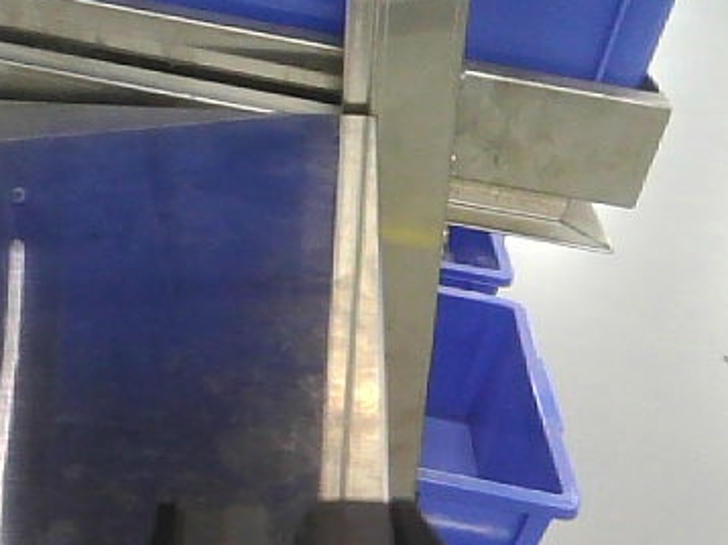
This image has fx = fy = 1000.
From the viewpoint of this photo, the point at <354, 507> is 11.1 centimeters away.
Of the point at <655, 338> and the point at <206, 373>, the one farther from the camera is the point at <655, 338>.
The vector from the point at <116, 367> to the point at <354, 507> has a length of 24.9 centimeters.
